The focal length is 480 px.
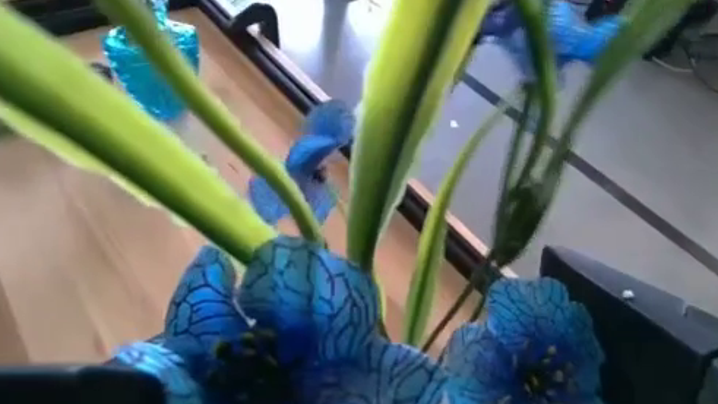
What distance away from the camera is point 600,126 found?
2121 millimetres

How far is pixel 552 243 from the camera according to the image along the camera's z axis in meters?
1.651

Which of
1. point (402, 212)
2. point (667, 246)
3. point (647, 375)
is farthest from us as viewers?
point (667, 246)

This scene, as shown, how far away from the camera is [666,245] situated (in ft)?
5.590

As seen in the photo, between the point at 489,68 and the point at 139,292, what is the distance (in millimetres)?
2221

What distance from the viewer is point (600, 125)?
212.9 centimetres

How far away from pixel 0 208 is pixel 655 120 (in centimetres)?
253.3

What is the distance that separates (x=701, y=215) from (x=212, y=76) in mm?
1995

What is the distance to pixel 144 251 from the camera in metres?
0.435

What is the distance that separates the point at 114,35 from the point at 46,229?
19.4 centimetres

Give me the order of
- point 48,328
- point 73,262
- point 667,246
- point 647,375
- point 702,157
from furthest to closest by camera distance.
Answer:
1. point 702,157
2. point 667,246
3. point 73,262
4. point 48,328
5. point 647,375

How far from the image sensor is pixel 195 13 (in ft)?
2.273

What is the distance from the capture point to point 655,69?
2.510m

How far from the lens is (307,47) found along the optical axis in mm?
2262

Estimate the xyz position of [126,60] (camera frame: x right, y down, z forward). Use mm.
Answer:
(-231, -141, 486)

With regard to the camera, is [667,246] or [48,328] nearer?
[48,328]

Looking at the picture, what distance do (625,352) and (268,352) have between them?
2.17 inches

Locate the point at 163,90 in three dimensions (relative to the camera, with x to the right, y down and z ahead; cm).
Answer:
(-20.5, -11.8, 51.0)

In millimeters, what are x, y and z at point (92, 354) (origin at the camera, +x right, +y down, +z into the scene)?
(-199, 114, 373)

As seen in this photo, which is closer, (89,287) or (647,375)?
(647,375)

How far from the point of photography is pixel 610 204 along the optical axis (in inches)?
71.24

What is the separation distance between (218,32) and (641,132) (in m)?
2.118

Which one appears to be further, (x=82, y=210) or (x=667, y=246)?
(x=667, y=246)
